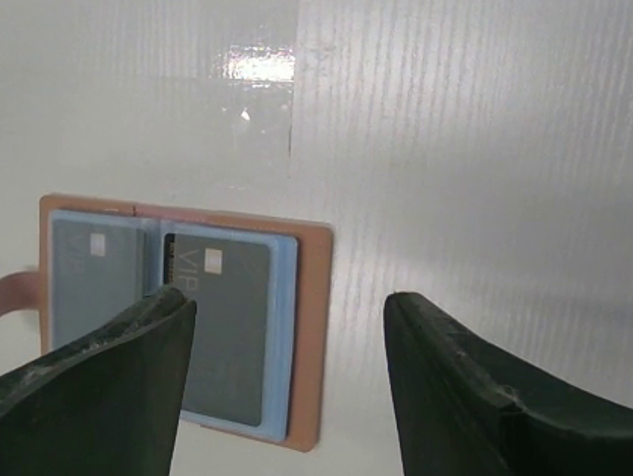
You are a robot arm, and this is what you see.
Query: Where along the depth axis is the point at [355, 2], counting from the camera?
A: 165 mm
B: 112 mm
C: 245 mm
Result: C
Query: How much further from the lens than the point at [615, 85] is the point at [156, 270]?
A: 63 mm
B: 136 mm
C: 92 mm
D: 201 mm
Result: A
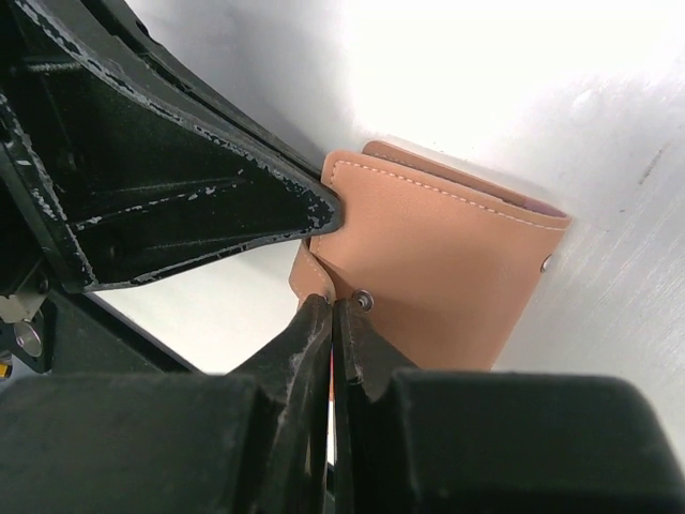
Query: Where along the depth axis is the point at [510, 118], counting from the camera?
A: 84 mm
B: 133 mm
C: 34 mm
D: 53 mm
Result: B
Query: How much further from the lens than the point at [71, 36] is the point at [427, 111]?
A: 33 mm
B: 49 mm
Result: B
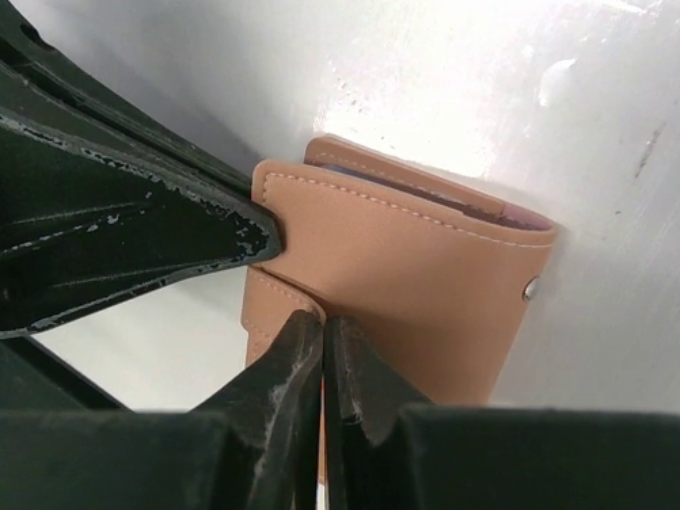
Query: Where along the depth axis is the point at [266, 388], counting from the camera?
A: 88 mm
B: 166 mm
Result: A
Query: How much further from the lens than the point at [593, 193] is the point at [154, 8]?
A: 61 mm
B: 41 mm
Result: B
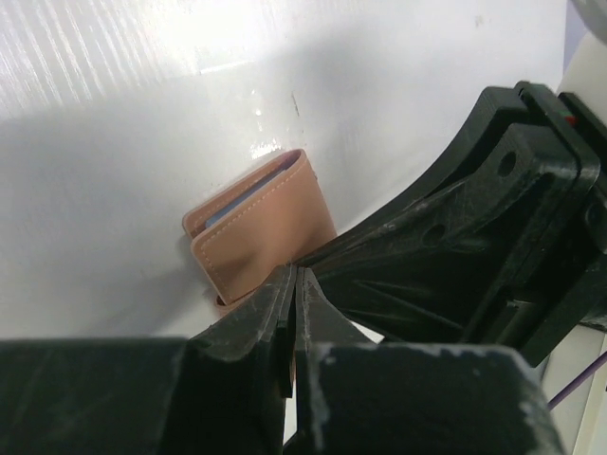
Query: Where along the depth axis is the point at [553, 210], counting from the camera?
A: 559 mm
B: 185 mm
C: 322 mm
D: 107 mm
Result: D
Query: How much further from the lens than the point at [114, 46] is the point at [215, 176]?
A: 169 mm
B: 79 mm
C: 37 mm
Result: C
